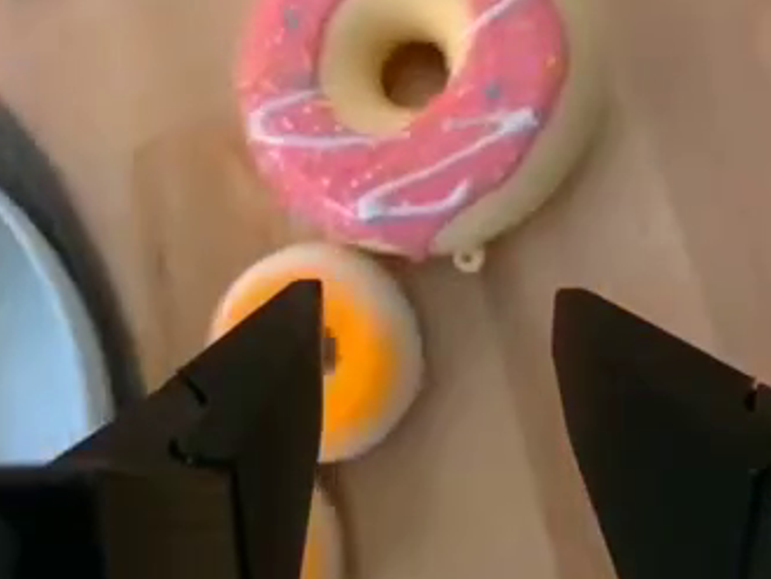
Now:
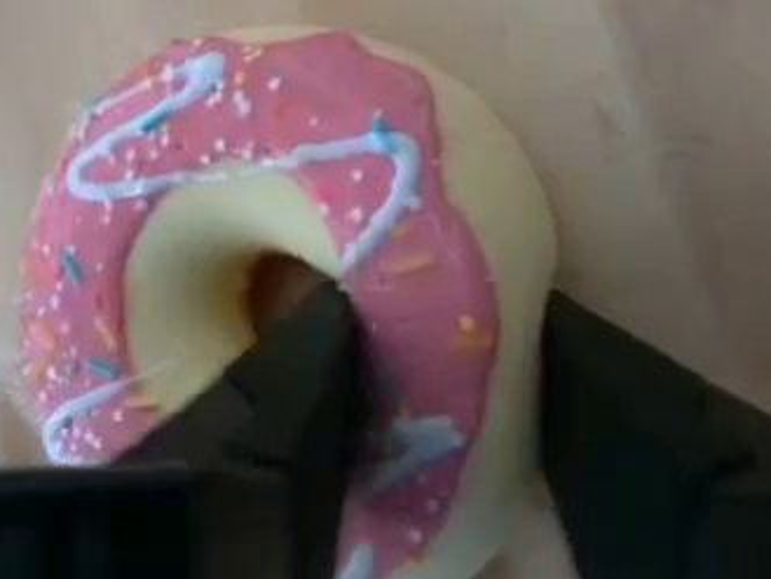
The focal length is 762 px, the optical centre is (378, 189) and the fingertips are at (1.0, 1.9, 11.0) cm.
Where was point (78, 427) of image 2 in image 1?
[277, 116]
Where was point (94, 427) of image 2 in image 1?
[289, 116]
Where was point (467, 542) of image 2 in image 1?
[521, 194]
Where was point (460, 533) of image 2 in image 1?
[521, 183]
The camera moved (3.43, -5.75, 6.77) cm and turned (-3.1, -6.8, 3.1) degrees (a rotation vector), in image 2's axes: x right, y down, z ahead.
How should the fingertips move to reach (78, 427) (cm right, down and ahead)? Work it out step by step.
In image 1: (277, 116)
Lens distortion: small
Corrected for the turn = (277, 116) rotated by (3.1, 6.8, -3.1) degrees = (363, 78)
Shift in y = 78 - 427 = -349 px
Pixels from centre = 78 - 189 = -111 px
Depth = (focal length · move down - pixels from centre · move ahead) / shift = (762 · (-5.75) - (-111) · 6.77) / (-349) = (-4381.5 - (-751.47)) / (-349) = -3630.03 / (-349) = 10.4 cm
Right of the camera = (x - centre x) · depth / focal length = (78 - 378) · 10.4 / 762 = -4.1 cm
Down from the camera = (y - centre y) · depth / focal length = (427 - 189) · 10.4 / 762 = 3.2 cm
From the fingertips = (right, down, depth) - fingertips = (-4.1, 3.2, 10.4) - (1.0, 1.9, 11.0) = (-5.1, 1.3, -0.6) cm
Between the fingers? no
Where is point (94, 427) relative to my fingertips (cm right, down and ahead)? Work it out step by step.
In image 1: (289, 116)
Lens distortion: small
Corrected for the turn = (289, 116) rotated by (3.1, 6.8, -3.1) degrees = (375, 77)
Shift in y = 77 - 427 = -350 px
Pixels from centre = 77 - 189 = -112 px
Depth = (focal length · move down - pixels from centre · move ahead) / shift = (762 · (-5.75) - (-112) · 6.77) / (-350) = (-4381.5 - (-758.24)) / (-350) = -3623.26 / (-350) = 10.4 cm
Right of the camera = (x - centre x) · depth / focal length = (94 - 378) · 10.4 / 762 = -3.9 cm
Down from the camera = (y - centre y) · depth / focal length = (427 - 189) · 10.4 / 762 = 3.2 cm
From the fingertips = (right, down, depth) - fingertips = (-3.9, 3.2, 10.4) - (1.0, 1.9, 11.0) = (-4.9, 1.3, -0.6) cm
Between the fingers? maybe
